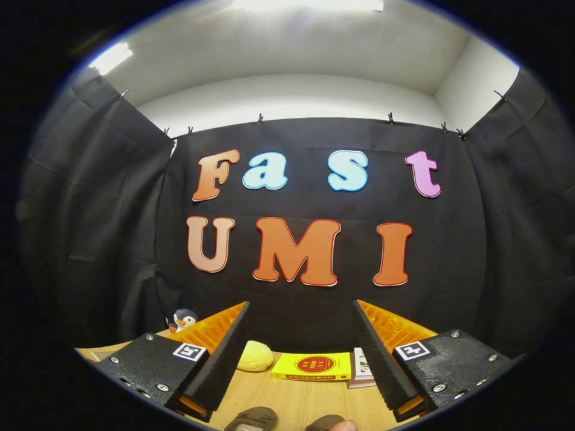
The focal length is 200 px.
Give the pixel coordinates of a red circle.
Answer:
(312,366)

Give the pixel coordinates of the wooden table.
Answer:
(299,399)

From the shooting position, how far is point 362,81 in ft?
5.371

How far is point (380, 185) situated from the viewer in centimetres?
82.7

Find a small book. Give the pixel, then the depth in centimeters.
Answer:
[361, 367], 39.7 centimeters

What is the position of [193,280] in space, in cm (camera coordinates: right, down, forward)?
(-49.9, 37.9, 90.8)

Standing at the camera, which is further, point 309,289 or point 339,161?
point 339,161

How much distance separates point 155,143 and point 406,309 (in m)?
1.840

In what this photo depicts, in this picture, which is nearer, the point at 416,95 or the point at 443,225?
the point at 443,225

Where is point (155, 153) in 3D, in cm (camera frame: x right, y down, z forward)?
(-93.1, -49.6, 109.4)

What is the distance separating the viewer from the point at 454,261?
0.645 metres

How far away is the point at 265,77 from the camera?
175.4 centimetres

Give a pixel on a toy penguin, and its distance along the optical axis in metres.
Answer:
[182, 320], 0.564 metres

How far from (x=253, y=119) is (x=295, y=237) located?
4.197 ft

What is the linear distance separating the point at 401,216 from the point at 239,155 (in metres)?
0.920

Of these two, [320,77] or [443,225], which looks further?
[320,77]

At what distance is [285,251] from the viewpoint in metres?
0.821

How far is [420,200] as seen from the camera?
0.767 meters

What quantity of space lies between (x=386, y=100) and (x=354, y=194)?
1.586m

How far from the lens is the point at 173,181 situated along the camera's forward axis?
1.127 meters

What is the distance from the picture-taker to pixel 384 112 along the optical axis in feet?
4.748
